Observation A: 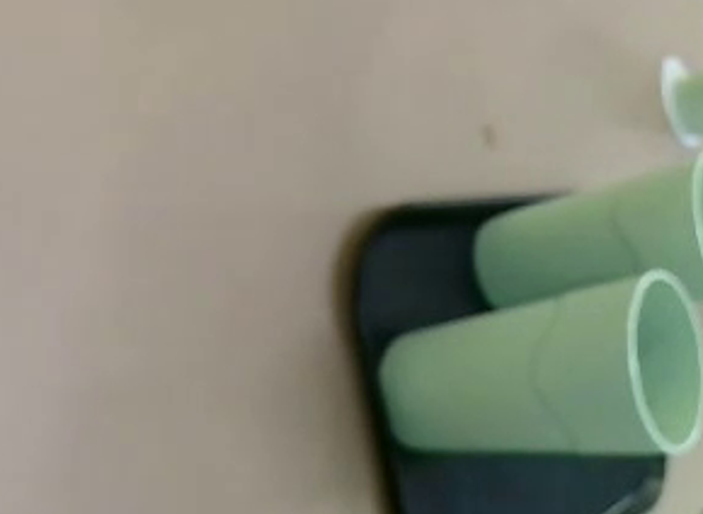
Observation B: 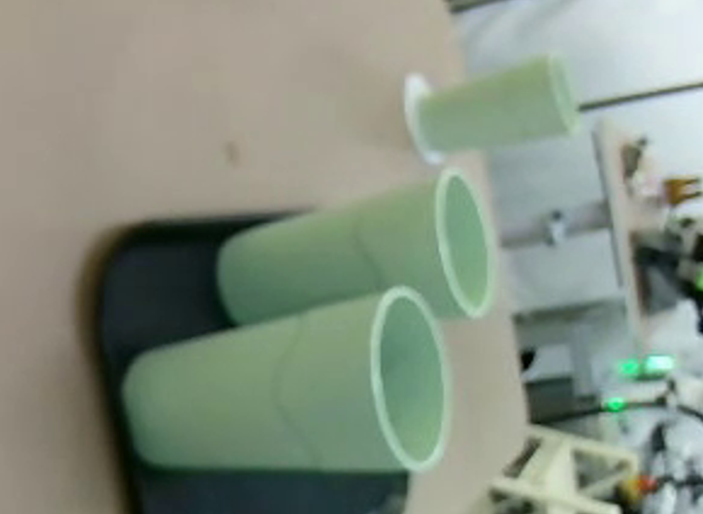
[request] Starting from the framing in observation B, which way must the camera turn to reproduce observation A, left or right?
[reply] left
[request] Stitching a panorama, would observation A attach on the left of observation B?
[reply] yes
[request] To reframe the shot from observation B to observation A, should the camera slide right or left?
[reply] left
